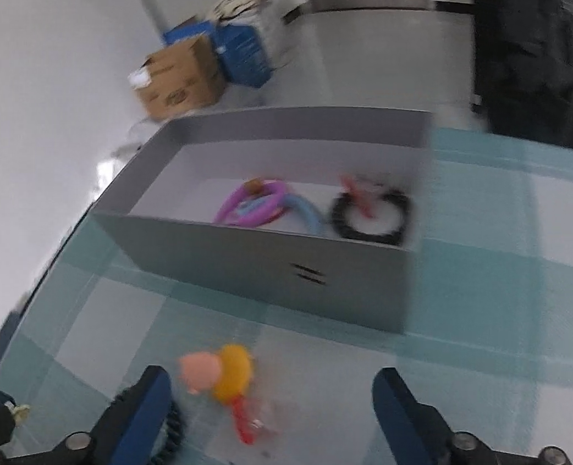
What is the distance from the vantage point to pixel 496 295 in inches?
5.63

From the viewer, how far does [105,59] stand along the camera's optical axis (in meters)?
0.930

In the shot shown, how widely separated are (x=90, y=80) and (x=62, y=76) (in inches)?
4.24

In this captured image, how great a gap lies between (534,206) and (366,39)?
1675 millimetres

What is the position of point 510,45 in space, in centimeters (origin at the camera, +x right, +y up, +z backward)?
(26.1, 23.3, -29.1)

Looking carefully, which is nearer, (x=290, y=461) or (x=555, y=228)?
(x=290, y=461)

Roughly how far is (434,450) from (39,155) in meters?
1.111

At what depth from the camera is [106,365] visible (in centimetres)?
17.4

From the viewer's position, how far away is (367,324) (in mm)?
150

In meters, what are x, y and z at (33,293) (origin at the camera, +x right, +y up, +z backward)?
(-0.782, -0.158, -0.826)

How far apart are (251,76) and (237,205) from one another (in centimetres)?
121.0

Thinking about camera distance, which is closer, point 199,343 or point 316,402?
point 316,402

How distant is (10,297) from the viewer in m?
0.759

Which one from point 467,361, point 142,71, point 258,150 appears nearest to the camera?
point 467,361

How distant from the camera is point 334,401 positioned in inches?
5.23

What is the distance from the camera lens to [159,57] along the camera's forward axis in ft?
3.317

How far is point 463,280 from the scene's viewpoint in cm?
15.4

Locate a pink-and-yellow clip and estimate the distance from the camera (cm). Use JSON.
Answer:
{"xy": [218, 374], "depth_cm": 13.6}
